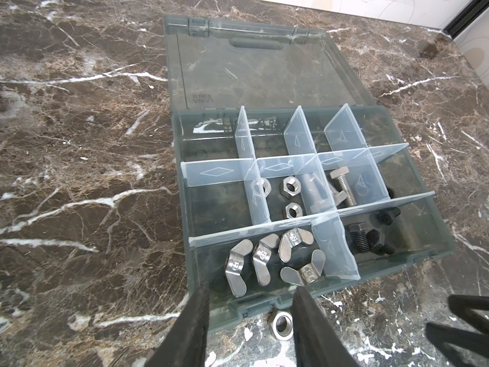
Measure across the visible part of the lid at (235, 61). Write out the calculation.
Physical span: about 30.9 cm
Edge pixels: (167, 63), (343, 58)
Span in pixels = sqrt((343 - 167)^2 + (63 - 58)^2) = 176 px
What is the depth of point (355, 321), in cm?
23.2
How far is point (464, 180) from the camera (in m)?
0.359
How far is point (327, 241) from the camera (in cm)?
22.7
